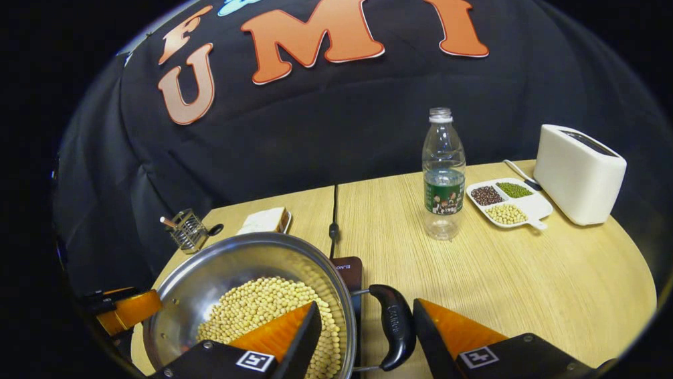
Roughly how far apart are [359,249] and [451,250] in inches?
5.94

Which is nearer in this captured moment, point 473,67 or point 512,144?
point 473,67

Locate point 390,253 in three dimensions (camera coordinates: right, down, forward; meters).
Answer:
(0.084, 0.114, 0.316)

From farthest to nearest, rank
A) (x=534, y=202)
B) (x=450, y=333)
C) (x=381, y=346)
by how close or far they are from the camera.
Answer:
(x=534, y=202) → (x=381, y=346) → (x=450, y=333)

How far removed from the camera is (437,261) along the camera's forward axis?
0.890 ft

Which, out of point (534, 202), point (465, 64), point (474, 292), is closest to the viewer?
point (474, 292)

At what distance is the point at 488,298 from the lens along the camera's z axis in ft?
0.605

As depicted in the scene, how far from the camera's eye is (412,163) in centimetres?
60.0

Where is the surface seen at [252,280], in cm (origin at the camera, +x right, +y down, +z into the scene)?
(-10.5, 11.9, 22.3)

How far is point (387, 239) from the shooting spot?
347mm

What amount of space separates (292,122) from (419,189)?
388 mm

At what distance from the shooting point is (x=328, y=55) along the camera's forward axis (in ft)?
1.471

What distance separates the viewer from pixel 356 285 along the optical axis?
238 millimetres

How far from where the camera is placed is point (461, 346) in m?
0.059

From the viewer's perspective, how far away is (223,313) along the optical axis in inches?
7.28

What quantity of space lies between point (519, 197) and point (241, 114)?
0.728m

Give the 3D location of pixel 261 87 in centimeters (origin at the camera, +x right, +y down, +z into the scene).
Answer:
(-21.2, -32.1, 50.3)

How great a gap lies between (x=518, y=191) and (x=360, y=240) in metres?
0.349

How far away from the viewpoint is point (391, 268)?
28.8cm

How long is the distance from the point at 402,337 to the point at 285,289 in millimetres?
145

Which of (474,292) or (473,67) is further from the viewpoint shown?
(473,67)

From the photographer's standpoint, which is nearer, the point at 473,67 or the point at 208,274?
the point at 208,274

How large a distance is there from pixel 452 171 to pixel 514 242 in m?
0.177
